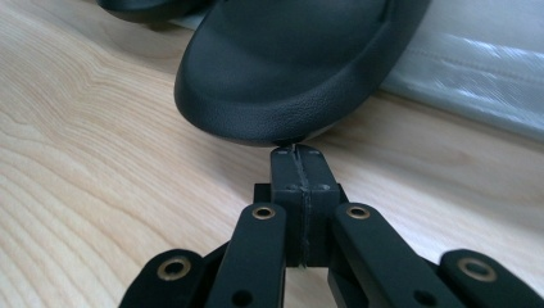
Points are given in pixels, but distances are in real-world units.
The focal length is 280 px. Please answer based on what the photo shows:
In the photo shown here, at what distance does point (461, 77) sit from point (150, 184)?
0.161 meters

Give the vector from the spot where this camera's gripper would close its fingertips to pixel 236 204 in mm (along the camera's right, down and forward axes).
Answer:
(-25, 17, 17)

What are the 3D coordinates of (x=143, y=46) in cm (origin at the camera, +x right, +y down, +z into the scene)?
(-9.4, -7.8, 20.2)

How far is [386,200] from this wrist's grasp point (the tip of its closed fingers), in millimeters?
42

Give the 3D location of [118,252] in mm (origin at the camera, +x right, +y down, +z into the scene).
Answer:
(-72, 46, 131)

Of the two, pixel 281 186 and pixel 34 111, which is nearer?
pixel 281 186

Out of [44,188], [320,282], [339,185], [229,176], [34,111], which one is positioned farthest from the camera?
[34,111]

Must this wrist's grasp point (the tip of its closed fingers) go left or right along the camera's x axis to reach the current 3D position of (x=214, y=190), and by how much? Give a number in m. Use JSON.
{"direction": "left", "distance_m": 0.036}

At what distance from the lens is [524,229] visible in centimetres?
10.2

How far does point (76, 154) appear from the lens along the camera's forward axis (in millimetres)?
166

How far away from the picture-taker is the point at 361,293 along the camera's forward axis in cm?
6.4

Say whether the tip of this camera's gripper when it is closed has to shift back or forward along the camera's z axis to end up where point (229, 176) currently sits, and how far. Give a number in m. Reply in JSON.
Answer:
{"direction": "forward", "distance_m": 0.025}

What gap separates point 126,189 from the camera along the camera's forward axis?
147mm

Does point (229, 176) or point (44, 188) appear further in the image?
point (44, 188)

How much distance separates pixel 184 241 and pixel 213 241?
0.56 inches

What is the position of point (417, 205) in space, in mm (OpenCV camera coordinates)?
(59, 21, 113)

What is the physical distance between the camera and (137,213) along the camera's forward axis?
0.138 m

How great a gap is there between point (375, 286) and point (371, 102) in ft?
0.354

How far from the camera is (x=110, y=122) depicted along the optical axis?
17.3 centimetres

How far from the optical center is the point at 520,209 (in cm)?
10.5

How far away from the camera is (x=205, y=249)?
0.123 m

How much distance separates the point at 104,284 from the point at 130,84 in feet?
0.404

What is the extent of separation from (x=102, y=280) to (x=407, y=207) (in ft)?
0.452

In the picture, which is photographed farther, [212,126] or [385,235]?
[212,126]

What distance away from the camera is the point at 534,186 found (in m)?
0.107

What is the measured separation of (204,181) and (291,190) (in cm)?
7.3

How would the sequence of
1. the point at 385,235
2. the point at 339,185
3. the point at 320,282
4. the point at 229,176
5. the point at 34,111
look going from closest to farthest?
the point at 385,235 < the point at 339,185 < the point at 320,282 < the point at 229,176 < the point at 34,111
